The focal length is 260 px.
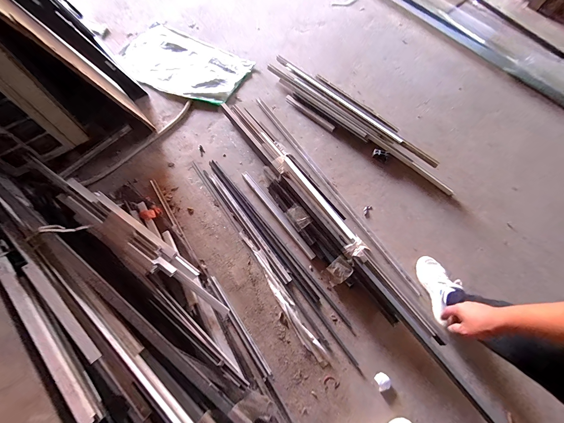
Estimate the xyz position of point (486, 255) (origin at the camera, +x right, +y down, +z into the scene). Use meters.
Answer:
(0.942, 0.202, 1.191)

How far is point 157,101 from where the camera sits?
57.77 inches

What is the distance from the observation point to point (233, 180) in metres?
1.264

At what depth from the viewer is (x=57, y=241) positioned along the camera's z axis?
2.900 feet

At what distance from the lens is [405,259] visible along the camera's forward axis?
116.1 cm

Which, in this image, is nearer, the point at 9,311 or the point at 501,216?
the point at 9,311

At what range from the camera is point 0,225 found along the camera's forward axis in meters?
0.891

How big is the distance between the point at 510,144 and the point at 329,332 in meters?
1.339

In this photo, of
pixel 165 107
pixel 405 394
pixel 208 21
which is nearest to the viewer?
pixel 405 394

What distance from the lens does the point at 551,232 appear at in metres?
1.221

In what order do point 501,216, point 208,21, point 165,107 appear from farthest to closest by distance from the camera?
1. point 208,21
2. point 165,107
3. point 501,216

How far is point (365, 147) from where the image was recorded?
4.457 ft

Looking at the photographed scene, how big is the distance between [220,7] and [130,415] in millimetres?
2388

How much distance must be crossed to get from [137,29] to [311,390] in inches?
90.02

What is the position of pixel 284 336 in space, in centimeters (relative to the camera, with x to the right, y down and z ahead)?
(0.8, 48.7, 101.2)

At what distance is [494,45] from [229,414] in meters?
2.582

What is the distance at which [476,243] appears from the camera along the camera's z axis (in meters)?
1.216

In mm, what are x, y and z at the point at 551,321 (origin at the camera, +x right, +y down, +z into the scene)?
(445, 182, 427)

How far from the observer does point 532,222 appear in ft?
4.089

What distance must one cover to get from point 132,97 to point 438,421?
204.7 cm

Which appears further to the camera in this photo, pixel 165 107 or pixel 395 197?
pixel 165 107

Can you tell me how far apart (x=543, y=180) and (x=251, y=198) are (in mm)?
1520

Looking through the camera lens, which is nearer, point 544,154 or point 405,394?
point 405,394
